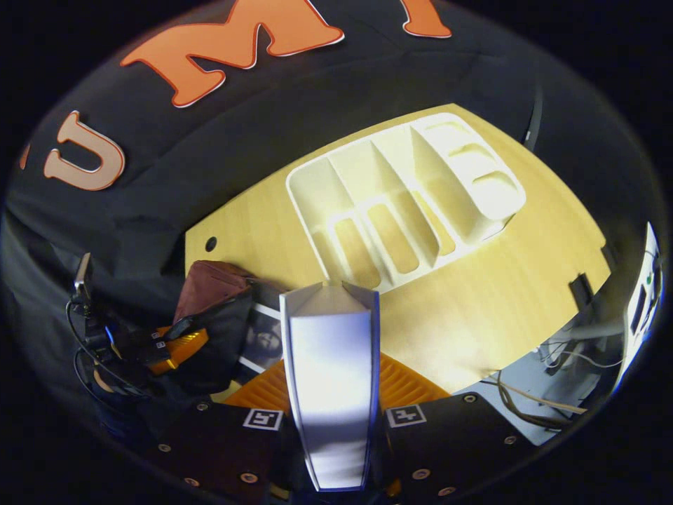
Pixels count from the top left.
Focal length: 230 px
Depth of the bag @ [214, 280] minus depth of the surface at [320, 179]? approximately 6.4 centimetres
